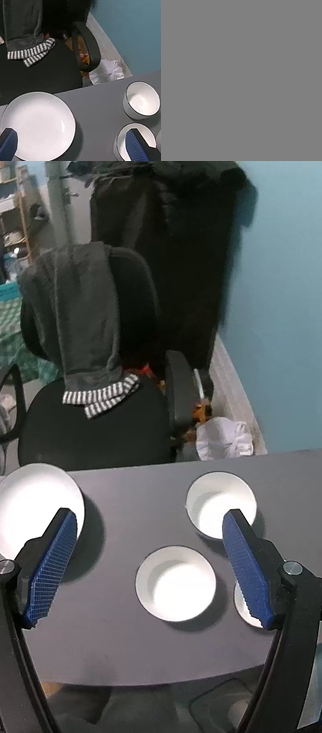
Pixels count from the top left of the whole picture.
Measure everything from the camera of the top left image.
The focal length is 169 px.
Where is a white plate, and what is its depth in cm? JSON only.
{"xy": [41, 125], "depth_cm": 40.8}
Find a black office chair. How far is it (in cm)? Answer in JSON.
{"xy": [28, 78], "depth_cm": 74.2}
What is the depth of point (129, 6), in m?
0.77
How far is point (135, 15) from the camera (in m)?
0.76
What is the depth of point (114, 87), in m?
0.51
